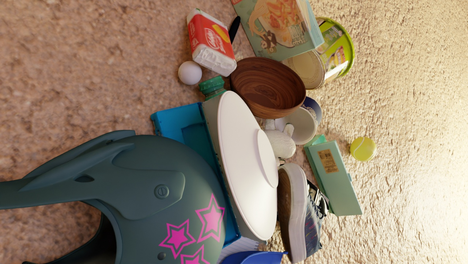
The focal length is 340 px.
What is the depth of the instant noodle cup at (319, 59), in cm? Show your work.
Endpoints: (348, 33), (305, 88)
Physical span ≈ 15.1 cm
Span in the image = √((348 − 305)² + (88 − 33)²) = 70 px
Depth = focal length × physical span / span in the image = 340 × 15.1 / 70 = 73.3 cm
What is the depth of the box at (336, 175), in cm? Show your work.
Endpoints: (316, 135), (348, 215)
Physical span ≈ 19.9 cm
Span in the image = √((348 − 316)² + (215 − 135)²) = 86 px
Depth = focal length × physical span / span in the image = 340 × 19.9 / 86 = 78.7 cm
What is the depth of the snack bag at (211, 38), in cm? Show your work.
Endpoints: (201, 10), (218, 73)
Physical span ≈ 11.3 cm
Span in the image = √((218 − 201)² + (73 − 10)²) = 65 px
Depth = focal length × physical span / span in the image = 340 × 11.3 / 65 = 59.1 cm
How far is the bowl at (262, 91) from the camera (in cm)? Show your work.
Endpoints: (230, 87), (305, 87)
Physical span ≈ 14.4 cm
Span in the image = 305 − 230 = 75 px
Depth = focal length × physical span / span in the image = 340 × 14.4 / 75 = 65.3 cm
